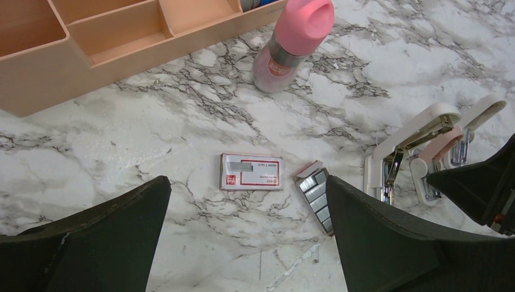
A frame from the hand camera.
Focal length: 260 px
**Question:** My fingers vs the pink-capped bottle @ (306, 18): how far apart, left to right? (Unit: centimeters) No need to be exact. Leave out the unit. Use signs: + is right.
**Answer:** 4

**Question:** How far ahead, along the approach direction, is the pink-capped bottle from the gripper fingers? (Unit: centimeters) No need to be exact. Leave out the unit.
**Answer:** 12

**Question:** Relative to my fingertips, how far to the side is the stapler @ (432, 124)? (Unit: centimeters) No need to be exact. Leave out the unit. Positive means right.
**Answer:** 18

